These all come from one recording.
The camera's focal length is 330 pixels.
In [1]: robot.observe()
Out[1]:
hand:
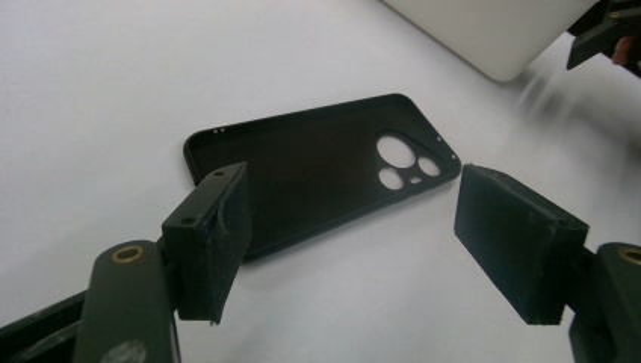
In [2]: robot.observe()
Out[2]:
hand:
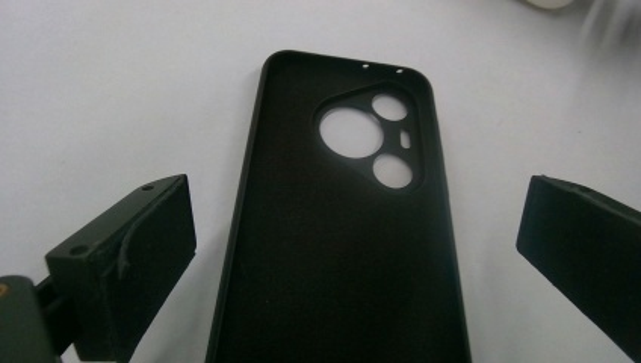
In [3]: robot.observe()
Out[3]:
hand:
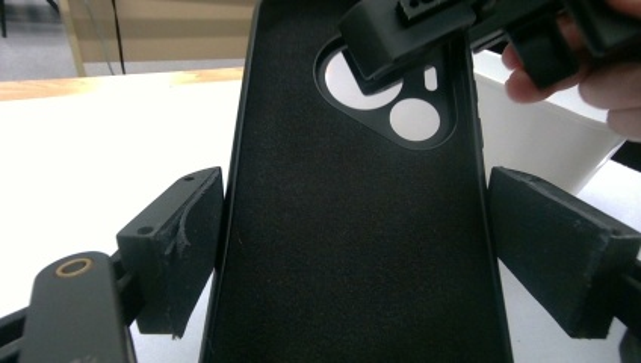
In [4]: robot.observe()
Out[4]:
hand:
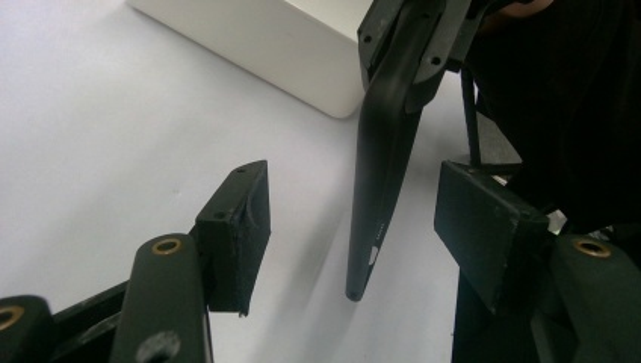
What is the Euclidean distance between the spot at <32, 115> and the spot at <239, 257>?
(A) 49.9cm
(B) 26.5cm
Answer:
B
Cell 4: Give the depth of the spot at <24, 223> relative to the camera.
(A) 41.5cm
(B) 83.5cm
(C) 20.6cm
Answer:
C
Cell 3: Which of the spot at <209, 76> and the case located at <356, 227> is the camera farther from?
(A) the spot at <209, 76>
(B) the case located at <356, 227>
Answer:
A
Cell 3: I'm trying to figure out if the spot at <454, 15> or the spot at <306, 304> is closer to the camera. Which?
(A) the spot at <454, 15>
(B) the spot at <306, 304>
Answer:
B
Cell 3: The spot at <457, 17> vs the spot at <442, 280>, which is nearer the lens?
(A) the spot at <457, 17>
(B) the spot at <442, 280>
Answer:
B
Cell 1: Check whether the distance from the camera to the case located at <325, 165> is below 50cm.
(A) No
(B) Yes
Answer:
B
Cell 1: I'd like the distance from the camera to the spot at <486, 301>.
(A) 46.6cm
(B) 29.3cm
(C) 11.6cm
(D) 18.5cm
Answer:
D
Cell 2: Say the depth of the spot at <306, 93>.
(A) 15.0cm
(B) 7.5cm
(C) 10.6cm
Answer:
A
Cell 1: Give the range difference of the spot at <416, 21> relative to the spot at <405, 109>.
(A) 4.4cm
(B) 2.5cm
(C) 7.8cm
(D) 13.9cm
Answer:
C
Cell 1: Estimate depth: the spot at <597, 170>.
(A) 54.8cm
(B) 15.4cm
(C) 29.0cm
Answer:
C
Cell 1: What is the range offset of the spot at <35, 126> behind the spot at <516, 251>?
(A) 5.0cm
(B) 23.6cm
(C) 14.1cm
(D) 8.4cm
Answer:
D
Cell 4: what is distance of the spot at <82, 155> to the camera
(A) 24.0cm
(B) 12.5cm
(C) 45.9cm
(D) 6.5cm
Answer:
A
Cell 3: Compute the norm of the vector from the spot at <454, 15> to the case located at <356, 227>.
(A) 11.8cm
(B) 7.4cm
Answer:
B
